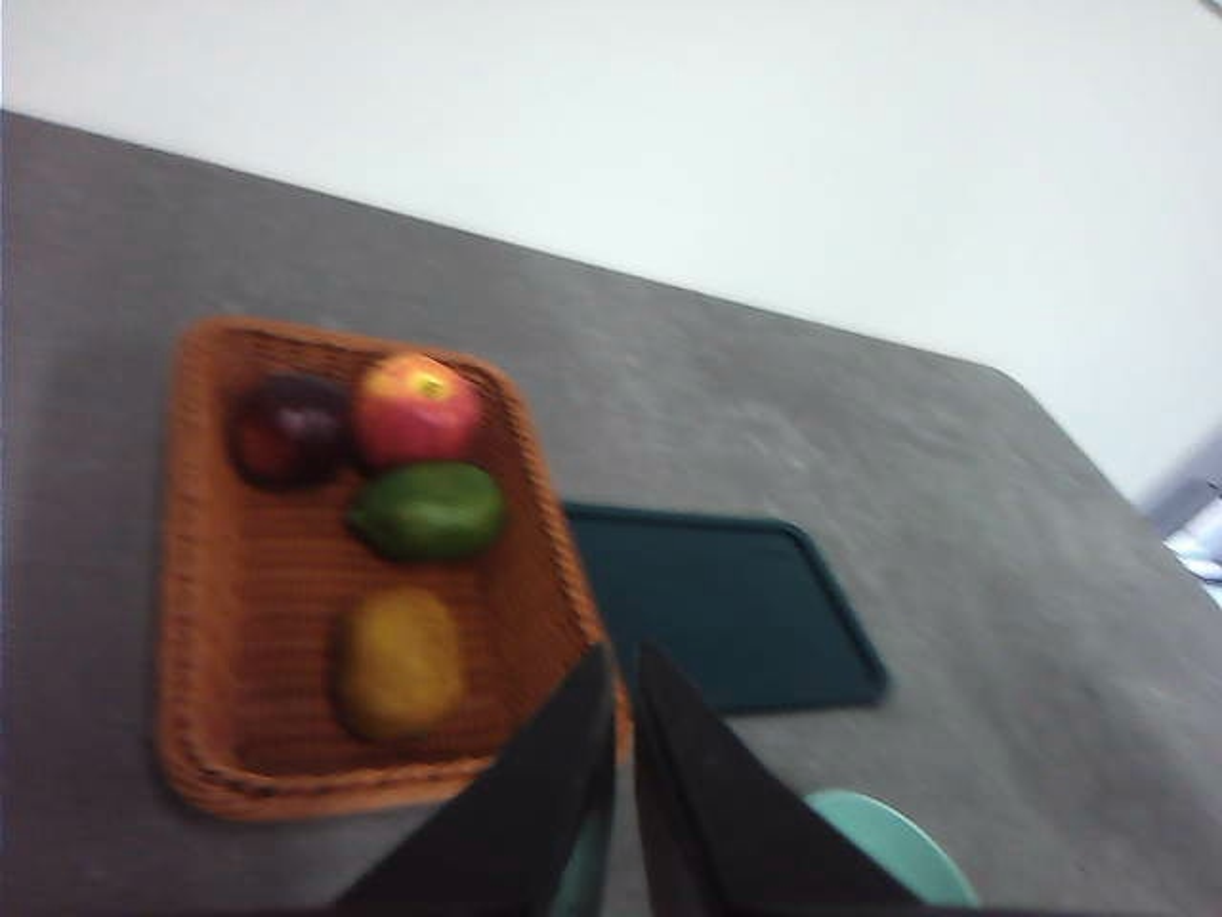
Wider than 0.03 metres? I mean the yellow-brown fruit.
yep
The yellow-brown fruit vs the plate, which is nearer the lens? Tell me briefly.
That would be the yellow-brown fruit.
